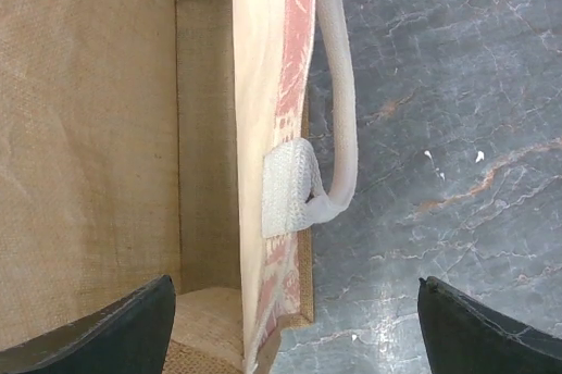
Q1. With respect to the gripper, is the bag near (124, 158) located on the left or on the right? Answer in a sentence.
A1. I'm going with left.

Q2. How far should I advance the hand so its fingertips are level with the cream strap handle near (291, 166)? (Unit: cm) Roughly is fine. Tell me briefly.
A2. Estimated 5 centimeters.

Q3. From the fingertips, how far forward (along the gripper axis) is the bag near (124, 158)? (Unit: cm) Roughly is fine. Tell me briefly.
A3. 18 centimeters.

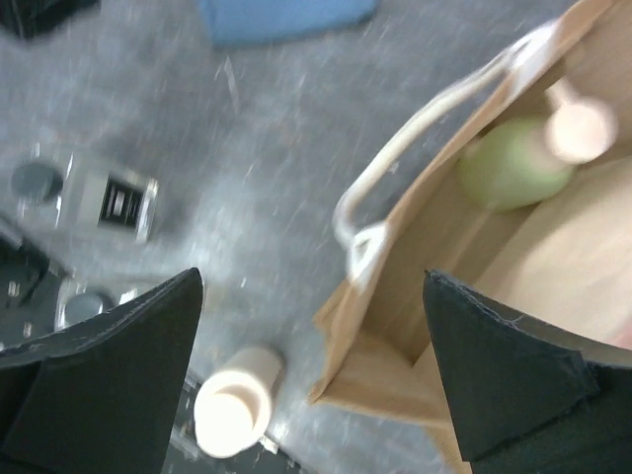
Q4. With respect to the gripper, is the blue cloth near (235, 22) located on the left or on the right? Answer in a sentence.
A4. I'm going with left.

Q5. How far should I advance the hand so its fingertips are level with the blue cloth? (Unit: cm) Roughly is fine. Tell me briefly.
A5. Estimated 42 centimeters.

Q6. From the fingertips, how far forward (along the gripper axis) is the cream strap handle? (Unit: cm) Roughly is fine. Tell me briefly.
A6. 15 centimeters.

